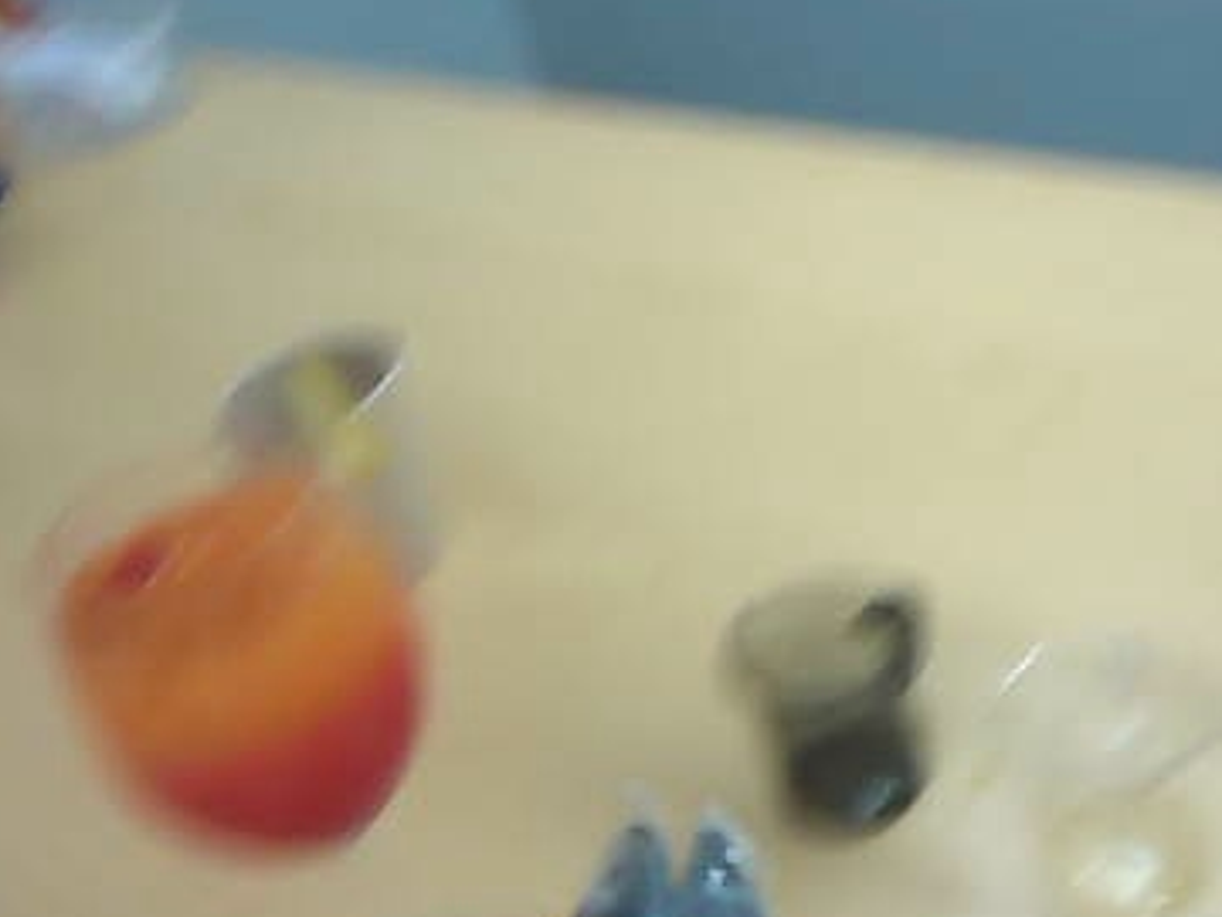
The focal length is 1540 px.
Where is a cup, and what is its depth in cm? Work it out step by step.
Position in the image: (826, 653)
Edge pixels: (826, 579), (826, 826)
Size in the image = 826 - 579 = 247 px
Physical size ≈ 7.7 cm
Distance from the camera = focal length × physical size / size in the image = 1540 × 7.7 / 247 = 48.0 cm
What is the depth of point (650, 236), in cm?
89.5
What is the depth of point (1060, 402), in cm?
67.8
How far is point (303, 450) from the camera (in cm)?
58.9
